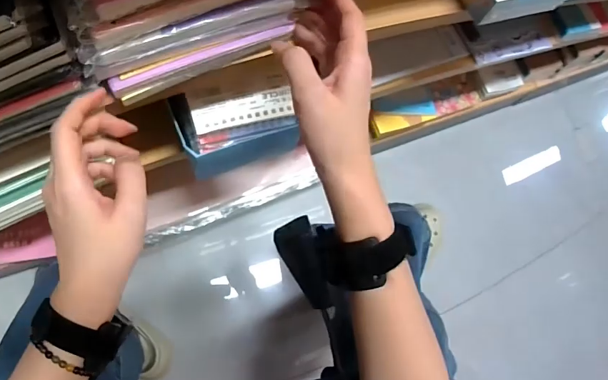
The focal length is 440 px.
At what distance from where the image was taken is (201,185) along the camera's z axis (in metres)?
0.659

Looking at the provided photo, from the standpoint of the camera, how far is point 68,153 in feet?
0.749

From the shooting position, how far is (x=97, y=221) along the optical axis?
0.236 m

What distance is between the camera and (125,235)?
247 millimetres

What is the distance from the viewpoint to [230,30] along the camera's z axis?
29.4 centimetres

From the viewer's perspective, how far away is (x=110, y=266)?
0.807 ft

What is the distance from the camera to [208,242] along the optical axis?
0.786 m

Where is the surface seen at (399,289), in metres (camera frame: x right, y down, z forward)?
(0.070, 0.067, 0.301)

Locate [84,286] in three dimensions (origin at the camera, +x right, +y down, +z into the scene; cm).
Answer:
(-13.2, 6.0, 24.0)

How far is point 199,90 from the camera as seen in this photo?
394mm

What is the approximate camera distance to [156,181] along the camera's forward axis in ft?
1.984

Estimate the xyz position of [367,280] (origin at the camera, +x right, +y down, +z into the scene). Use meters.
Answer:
(0.046, 0.061, 0.300)
